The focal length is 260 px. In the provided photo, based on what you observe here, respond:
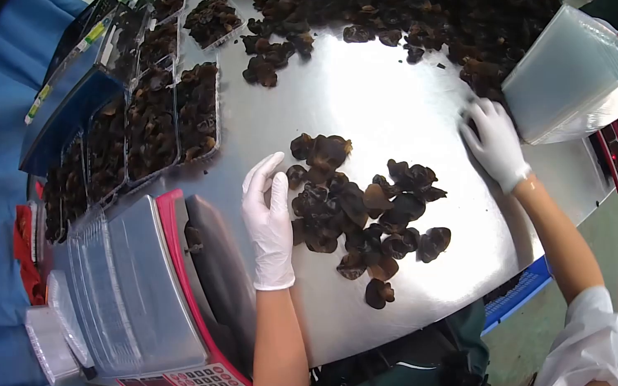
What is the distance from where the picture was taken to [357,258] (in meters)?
0.317

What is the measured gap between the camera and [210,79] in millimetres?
400

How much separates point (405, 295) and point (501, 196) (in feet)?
0.702

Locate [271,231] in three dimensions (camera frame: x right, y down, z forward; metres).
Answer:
(-0.042, 0.043, 0.282)

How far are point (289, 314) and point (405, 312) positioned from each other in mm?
155

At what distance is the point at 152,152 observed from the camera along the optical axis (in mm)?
350

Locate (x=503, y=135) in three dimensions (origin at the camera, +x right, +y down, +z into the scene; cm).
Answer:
(26.7, -8.7, 27.3)

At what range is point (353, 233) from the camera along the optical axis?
315mm

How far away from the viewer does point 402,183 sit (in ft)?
1.055

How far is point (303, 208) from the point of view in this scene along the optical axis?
0.327 metres

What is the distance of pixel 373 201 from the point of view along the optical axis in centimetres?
31.1

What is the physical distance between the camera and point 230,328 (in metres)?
0.321

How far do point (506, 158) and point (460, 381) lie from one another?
0.309 m

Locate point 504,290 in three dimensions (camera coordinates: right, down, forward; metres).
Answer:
(0.864, 0.426, 0.828)

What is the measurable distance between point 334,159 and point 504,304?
1.048 metres

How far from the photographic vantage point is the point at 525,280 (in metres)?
0.801

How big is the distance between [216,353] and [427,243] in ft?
1.024

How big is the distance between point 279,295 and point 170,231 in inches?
6.48
